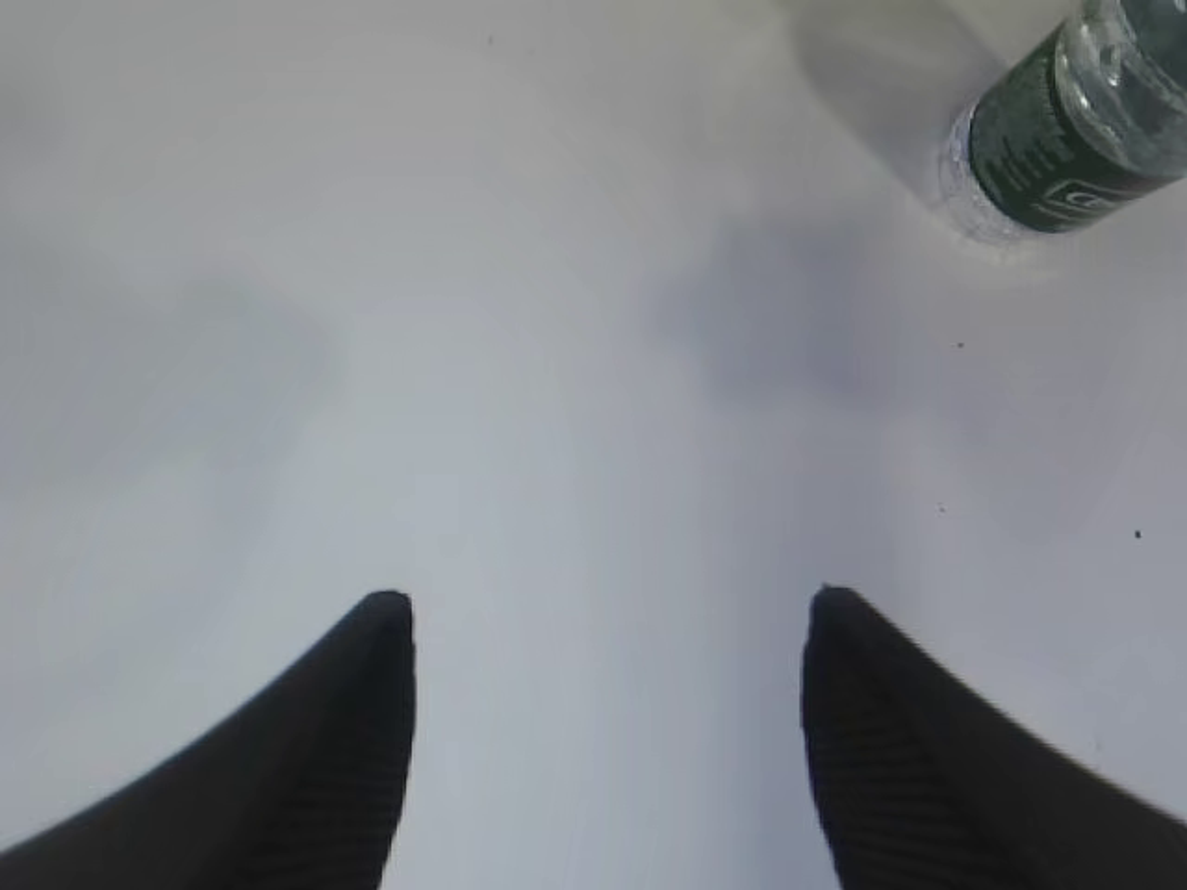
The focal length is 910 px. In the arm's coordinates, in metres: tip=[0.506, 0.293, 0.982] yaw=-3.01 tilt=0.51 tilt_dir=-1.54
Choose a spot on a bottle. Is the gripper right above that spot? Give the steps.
Bottle: at (1078, 134)
Spot straight below the gripper: (568, 582)
Gap right in the picture ≈ 0.141 m
Gap up in the picture ≈ 0.133 m
Picture right, in the arm's axes = (cos(yaw), sin(yaw)) = (cos(-3.01), sin(-3.01)) = (-0.991, -0.131)
Picture up, in the arm's axes = (-sin(yaw), cos(yaw)) = (0.131, -0.991)
Move = gap right × picture right + gap up × picture up = 0.141 × (-0.991, -0.131) + 0.133 × (0.131, -0.991) = (-0.122, -0.150) m
New position = tip + move = (0.506, 0.293) + (-0.122, -0.150) = (0.384, 0.143) m
Distance to move = √((-0.122)² + (-0.150)²) = 0.193 m
Lined up (within 0.02 m)? 0.193 ≥ 0.02, so no
